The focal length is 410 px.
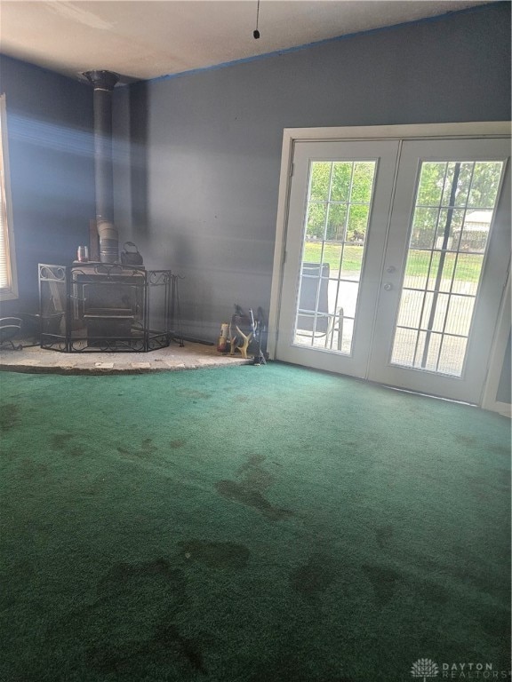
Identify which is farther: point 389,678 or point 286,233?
point 286,233

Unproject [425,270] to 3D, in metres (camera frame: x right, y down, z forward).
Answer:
(1.38, -0.58, 3.37)

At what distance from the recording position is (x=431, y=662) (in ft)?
4.21

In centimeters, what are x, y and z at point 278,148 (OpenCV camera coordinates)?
(21, -177, 380)

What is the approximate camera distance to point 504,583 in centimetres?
158

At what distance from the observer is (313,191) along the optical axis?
3.73 m

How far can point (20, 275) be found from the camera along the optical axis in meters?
4.25

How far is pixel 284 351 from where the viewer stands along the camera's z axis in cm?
416

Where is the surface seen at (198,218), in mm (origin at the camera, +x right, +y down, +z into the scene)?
(-609, -1307, 4383)

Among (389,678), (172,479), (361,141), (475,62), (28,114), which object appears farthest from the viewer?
(28,114)

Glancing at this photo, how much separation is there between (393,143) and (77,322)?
3509 mm

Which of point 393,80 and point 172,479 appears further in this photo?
point 393,80

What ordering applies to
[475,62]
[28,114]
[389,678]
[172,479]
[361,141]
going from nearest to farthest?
[389,678] → [172,479] → [475,62] → [361,141] → [28,114]

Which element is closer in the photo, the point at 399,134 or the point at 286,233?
the point at 399,134

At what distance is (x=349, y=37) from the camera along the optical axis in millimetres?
3277

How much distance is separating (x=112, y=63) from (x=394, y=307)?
11.5 feet

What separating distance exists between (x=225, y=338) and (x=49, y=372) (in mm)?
1625

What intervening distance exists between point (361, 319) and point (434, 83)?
1866mm

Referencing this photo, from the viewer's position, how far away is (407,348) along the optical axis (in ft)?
11.7

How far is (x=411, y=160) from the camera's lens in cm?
324

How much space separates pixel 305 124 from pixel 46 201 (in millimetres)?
2776

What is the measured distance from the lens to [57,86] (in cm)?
425

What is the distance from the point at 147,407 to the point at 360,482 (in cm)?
155
